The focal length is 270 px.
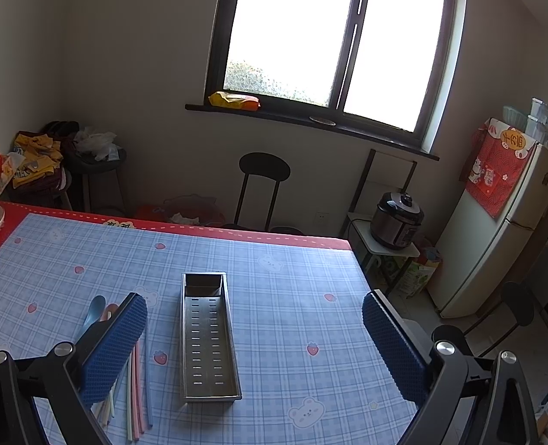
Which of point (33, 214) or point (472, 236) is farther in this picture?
point (472, 236)

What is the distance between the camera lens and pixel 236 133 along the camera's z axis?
1.309 m

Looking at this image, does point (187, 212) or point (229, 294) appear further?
point (187, 212)

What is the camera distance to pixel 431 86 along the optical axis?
1371mm

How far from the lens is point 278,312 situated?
22.33 inches

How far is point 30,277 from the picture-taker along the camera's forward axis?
43.1 centimetres

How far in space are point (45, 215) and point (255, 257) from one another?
0.686 metres

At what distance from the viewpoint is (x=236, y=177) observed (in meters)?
1.441

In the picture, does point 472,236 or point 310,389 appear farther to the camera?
point 472,236

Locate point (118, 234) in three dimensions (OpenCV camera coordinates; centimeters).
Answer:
(-42.7, 3.5, 64.6)

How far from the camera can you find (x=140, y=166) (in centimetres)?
131.4

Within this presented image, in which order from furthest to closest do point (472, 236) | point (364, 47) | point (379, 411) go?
point (472, 236), point (364, 47), point (379, 411)

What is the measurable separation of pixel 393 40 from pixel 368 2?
10.95 inches

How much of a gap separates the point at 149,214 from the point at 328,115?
1.148 meters

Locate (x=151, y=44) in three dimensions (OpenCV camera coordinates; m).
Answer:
(-0.578, -0.872, 0.984)

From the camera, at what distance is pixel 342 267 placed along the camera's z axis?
734 mm

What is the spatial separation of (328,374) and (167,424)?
312 mm

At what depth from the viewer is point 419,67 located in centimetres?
131.1

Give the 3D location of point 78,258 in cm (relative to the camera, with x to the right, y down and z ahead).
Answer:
(-49.1, 9.4, 53.4)

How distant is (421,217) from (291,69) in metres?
1.077

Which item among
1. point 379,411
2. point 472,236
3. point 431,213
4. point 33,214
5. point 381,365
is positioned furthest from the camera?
point 431,213

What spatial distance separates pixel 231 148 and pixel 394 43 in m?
1.191

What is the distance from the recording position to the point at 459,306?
1.533 m
